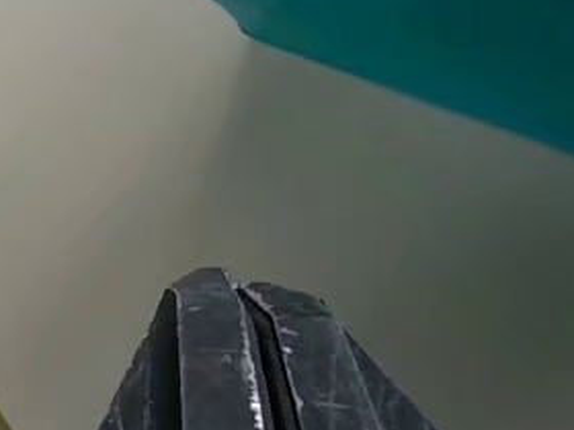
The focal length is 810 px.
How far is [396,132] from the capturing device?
194 mm

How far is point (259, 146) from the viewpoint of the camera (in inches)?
8.19

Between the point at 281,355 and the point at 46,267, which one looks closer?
the point at 281,355

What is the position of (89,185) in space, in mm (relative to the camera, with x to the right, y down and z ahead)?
(-56, -9, 226)

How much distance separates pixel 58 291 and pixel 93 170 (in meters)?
0.036

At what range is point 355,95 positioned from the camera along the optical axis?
203 millimetres

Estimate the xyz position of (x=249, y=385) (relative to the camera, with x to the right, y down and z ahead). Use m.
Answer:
(-0.003, 0.015, 0.069)

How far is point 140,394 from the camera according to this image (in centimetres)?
7.0

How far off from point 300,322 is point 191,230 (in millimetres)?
130

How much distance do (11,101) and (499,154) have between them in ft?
0.503

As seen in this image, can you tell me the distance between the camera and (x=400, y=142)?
19.2cm

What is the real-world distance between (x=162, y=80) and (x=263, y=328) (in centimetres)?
16.2

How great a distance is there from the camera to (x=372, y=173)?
0.630ft

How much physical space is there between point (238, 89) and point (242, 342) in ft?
0.498

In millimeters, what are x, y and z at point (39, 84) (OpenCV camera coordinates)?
(-77, -41, 251)

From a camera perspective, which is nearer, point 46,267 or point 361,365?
point 361,365

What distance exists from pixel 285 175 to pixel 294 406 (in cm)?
13.5

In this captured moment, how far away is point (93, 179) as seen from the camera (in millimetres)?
226

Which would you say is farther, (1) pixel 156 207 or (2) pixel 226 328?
(1) pixel 156 207

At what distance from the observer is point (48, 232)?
225 millimetres

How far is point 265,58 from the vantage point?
0.218 m
